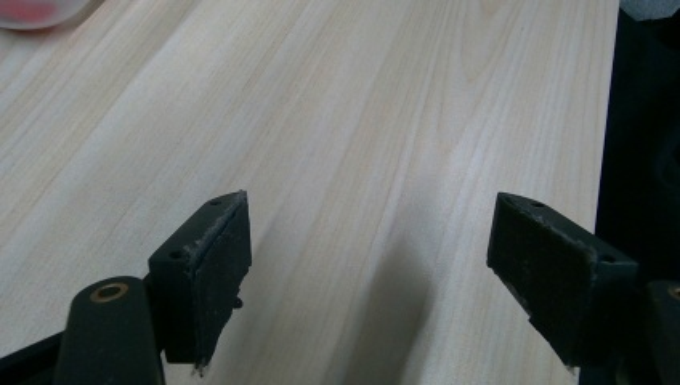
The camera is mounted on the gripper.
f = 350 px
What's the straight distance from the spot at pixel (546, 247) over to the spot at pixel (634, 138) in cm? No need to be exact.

22 cm

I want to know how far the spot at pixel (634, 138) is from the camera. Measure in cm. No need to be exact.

23 cm

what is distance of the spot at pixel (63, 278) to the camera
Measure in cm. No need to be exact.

11 cm

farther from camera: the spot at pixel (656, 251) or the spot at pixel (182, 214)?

The spot at pixel (656, 251)

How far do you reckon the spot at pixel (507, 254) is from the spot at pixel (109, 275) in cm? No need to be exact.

12 cm

